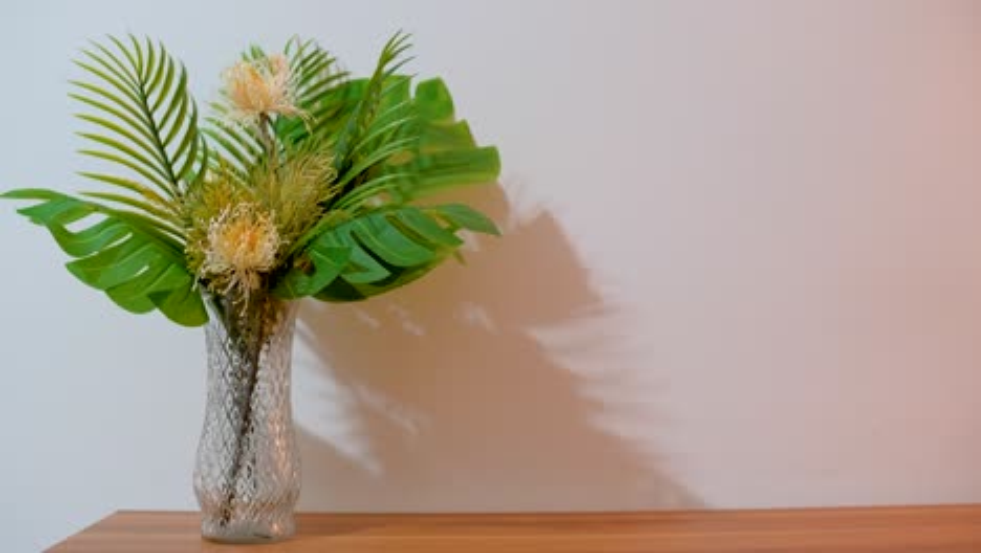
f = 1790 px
The physical width of the spiky flower head located at (240, 248) comes out to 9 cm.
The maximum extent of the textured glass vase located at (248, 422) is roughly 24 cm.
The breadth of the palm frond located at (141, 120) is about 13 cm.
The depth of the spiky flower head located at (240, 248) is 171 cm.
The estimated depth of the textured glass vase located at (248, 422) from the camera is 178 cm.
